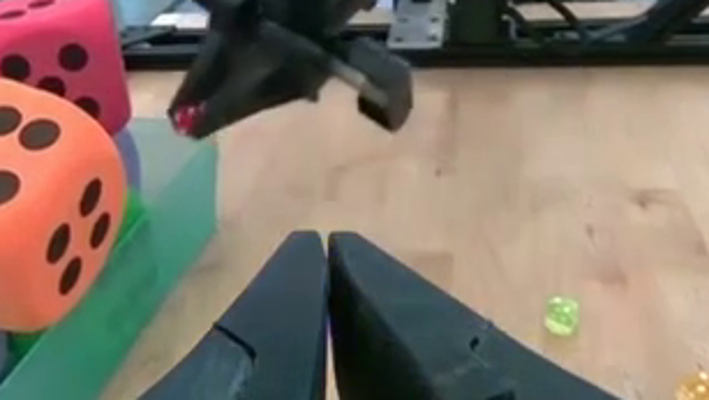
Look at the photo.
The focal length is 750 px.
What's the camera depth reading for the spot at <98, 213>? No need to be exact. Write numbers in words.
Thirty-one centimetres.
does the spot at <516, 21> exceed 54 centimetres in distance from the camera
Yes.
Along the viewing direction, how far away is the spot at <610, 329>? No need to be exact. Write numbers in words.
Forty-one centimetres.
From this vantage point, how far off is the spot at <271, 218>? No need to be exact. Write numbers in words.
Fifty-one centimetres.
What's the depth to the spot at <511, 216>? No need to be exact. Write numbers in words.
Fifty centimetres.
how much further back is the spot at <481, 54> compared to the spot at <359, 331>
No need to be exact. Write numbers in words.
Sixty-two centimetres.
